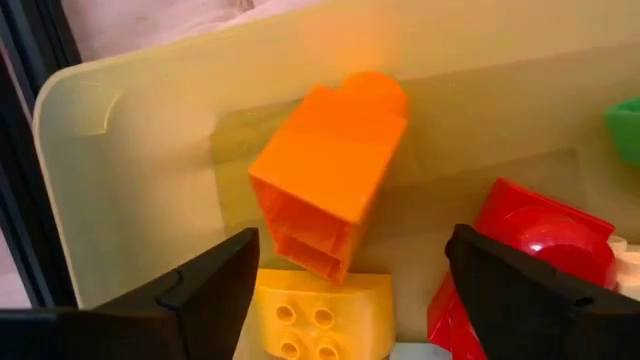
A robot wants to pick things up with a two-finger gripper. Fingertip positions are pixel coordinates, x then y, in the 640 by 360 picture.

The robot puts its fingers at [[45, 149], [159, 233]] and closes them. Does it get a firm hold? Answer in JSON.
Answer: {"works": true}

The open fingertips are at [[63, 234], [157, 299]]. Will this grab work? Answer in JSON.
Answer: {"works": false, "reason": "off_balance"}

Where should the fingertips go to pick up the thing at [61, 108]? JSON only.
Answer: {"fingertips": [[38, 52], [152, 199]]}

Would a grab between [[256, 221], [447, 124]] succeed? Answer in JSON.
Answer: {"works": true}

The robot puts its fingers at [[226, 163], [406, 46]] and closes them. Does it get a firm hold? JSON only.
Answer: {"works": false, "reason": "slips"}

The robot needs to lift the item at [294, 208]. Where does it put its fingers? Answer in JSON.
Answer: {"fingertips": [[244, 132], [427, 230]]}

